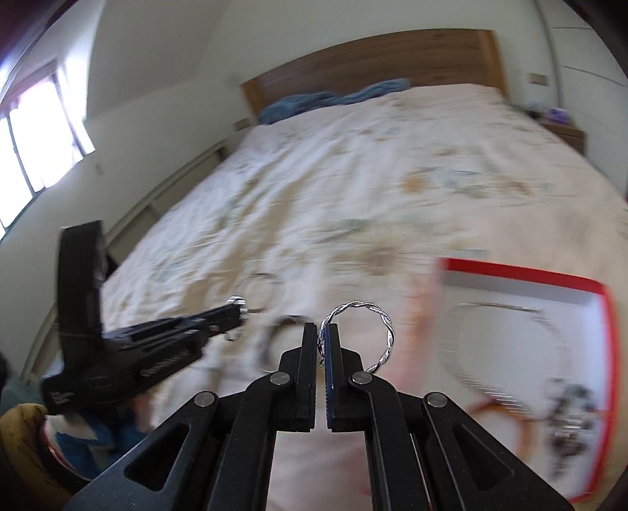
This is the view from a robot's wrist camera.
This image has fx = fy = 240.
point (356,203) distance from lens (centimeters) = 40.8
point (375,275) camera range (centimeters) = 27.4
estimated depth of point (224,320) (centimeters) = 17.2
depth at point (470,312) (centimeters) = 19.5
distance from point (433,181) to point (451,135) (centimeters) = 33.0
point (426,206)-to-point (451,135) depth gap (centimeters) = 21.3
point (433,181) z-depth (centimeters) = 38.0
